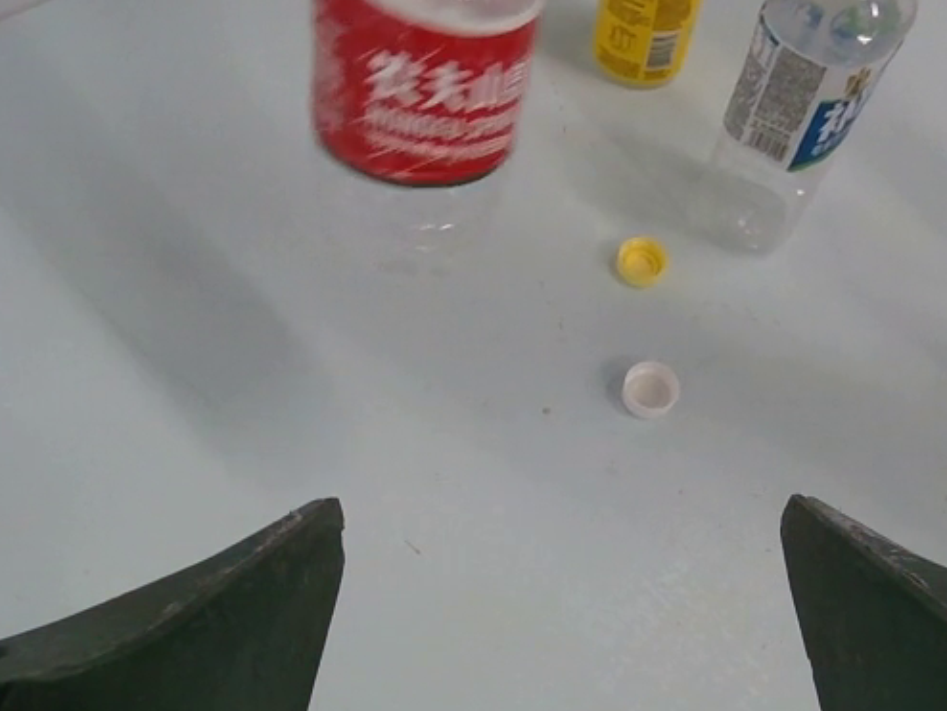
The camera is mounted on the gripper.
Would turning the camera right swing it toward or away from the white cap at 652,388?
Toward
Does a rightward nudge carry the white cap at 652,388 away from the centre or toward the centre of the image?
Away from the centre
